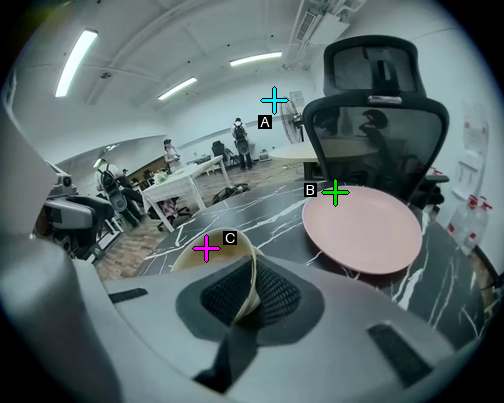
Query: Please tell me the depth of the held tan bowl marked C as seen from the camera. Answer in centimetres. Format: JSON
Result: {"value_cm": 14}
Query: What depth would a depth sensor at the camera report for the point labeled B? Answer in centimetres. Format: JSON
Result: {"value_cm": 28}
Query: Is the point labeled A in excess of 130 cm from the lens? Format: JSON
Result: {"value": true}
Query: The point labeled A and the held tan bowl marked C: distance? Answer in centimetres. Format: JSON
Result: {"value_cm": 467}
